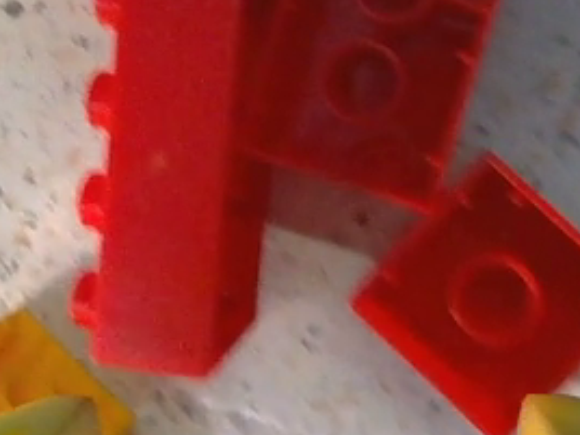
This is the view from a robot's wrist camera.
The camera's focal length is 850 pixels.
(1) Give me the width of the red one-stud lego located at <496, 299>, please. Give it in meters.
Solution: About 0.031 m, judging by the image.
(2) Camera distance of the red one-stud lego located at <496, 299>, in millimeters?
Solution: Its depth is about 126 mm.
